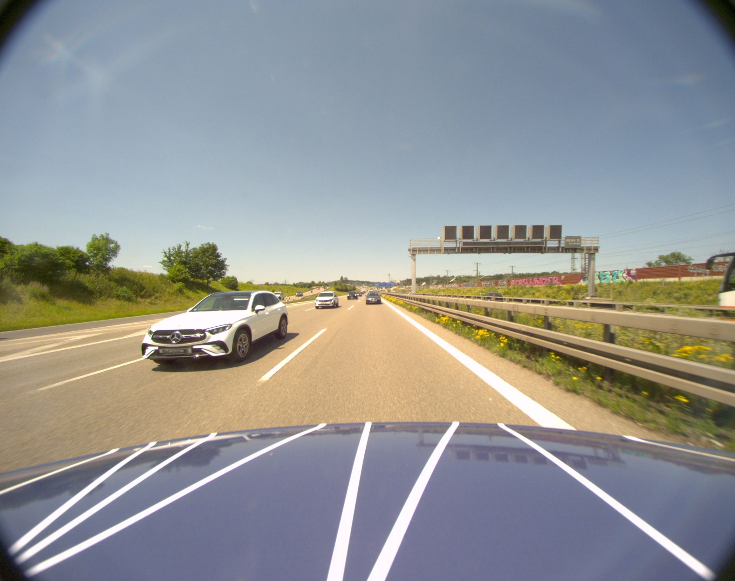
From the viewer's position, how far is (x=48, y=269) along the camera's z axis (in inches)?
855

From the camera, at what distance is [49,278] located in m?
22.5

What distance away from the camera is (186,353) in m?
5.29

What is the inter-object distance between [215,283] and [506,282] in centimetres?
7188

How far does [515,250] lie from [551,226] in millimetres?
4331

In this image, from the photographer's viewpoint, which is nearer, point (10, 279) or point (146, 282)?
point (10, 279)

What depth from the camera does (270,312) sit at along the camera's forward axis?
7.83m

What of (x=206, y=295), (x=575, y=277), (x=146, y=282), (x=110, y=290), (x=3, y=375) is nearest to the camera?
(x=3, y=375)

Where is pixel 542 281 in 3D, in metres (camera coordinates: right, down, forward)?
(37.92, -2.52, 56.38)

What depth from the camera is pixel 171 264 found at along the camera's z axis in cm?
4324

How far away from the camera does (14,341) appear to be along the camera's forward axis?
35.6ft

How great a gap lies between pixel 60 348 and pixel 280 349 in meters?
8.24

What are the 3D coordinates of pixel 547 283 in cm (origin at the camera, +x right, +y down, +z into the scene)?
(3621, -199, 5246)

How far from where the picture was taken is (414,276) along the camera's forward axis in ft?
95.1

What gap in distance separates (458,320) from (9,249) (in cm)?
3414

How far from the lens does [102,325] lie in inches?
639

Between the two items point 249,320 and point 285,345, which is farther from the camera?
point 285,345

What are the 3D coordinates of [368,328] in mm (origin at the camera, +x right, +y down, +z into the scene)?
(-13, 1519, 11188)

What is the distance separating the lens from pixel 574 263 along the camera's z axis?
59521 millimetres

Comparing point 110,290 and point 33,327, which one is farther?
point 110,290

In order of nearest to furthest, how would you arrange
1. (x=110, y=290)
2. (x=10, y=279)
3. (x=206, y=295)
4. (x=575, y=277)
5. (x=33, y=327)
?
(x=33, y=327) < (x=10, y=279) < (x=110, y=290) < (x=206, y=295) < (x=575, y=277)

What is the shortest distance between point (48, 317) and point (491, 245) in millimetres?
38303

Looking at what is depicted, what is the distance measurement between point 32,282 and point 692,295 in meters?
60.2
